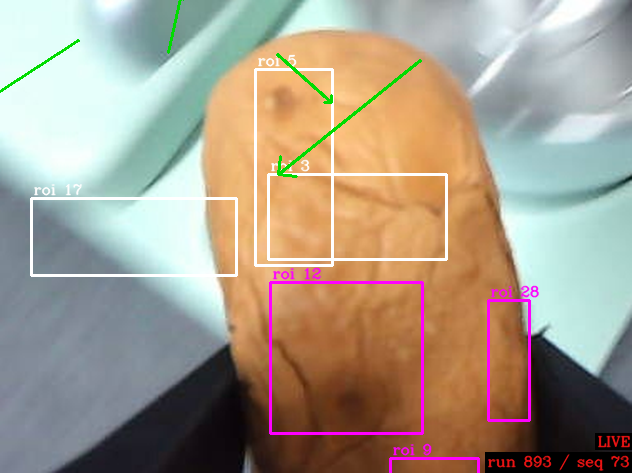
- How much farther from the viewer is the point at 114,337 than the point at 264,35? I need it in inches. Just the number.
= 2.0
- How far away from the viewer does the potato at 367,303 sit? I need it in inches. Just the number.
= 4.1
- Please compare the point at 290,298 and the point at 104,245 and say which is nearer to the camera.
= point at 290,298
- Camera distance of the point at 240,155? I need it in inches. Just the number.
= 4.5
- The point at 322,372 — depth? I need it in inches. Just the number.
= 4.1
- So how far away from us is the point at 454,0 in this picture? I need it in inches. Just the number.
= 10.6
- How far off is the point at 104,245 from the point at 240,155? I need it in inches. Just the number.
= 10.6
